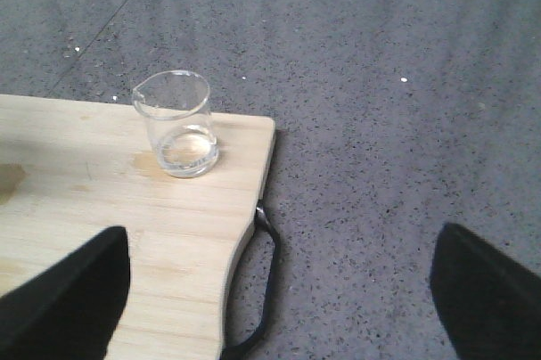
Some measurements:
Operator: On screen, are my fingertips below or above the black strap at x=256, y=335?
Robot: above
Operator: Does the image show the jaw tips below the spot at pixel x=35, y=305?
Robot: no
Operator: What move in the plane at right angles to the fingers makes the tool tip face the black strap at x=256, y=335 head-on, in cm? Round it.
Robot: left 2 centimetres / down 11 centimetres
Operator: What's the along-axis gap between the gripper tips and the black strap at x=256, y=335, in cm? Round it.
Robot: 8 centimetres
